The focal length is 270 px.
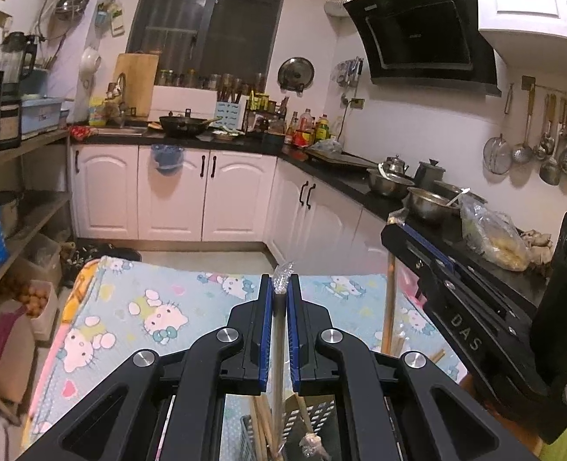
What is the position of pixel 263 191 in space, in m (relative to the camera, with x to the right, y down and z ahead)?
(-0.123, -0.241, 1.639)

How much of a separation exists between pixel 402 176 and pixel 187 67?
1.711 meters

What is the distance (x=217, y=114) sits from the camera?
181.2 centimetres

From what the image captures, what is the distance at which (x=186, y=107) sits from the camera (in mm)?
1713

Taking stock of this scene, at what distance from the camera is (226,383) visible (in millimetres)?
66

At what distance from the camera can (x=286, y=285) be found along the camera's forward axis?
0.114 meters

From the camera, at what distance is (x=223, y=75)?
175.0 cm

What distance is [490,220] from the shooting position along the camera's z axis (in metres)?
0.512

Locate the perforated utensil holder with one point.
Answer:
(313, 414)

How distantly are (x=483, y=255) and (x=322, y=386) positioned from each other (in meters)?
0.635

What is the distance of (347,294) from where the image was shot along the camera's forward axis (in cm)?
61.8

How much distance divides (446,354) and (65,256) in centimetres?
150.2

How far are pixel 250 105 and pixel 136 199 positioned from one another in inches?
42.07

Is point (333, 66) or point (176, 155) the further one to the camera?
point (333, 66)

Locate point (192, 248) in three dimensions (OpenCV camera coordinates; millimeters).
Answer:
(-576, 119, 1645)

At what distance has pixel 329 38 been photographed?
5.928ft

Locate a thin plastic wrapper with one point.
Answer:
(282, 275)

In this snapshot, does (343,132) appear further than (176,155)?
Yes

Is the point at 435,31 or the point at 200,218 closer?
the point at 435,31

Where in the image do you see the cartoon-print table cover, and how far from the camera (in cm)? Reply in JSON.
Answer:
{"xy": [157, 316], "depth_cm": 42.9}
